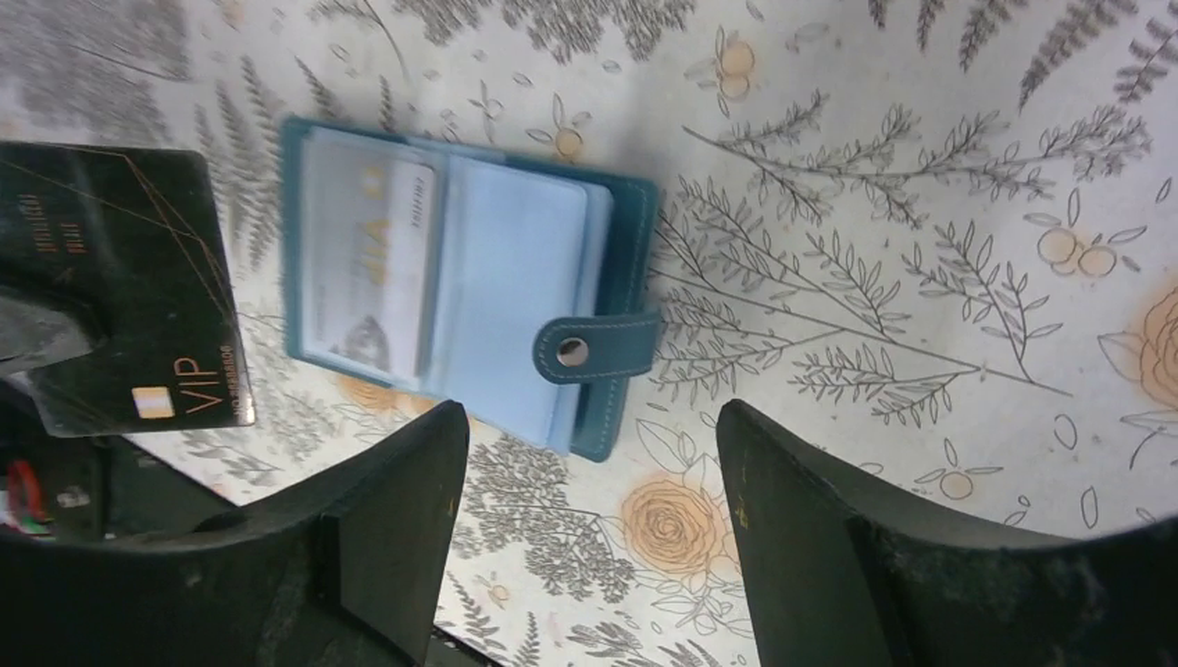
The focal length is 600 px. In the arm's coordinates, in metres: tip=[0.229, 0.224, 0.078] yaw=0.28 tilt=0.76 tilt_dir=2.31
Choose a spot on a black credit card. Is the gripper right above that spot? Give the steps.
Black credit card: pixel (125, 291)
Going straight down, the gripper lands at: (670, 353)
Error right in the picture ≈ -0.118 m
Error up in the picture ≈ 0.030 m
Picture right, in the arm's axes = (cos(yaw), sin(yaw)) = (cos(0.28), sin(0.28)) = (0.961, 0.276)
Picture up, in the arm's axes = (-sin(yaw), cos(yaw)) = (-0.276, 0.961)
Move = error right * picture right + error up * picture up = -0.118 * (0.961, 0.276) + 0.030 * (-0.276, 0.961) = (-0.122, -0.004) m
Target = tip + move = (0.229, 0.224) + (-0.122, -0.004) = (0.107, 0.220) m
Distance to move = sqrt((-0.122)^2 + (-0.004)^2) = 0.122 m
Lined up (within 0.02 m)? 0.122 >= 0.02, so no
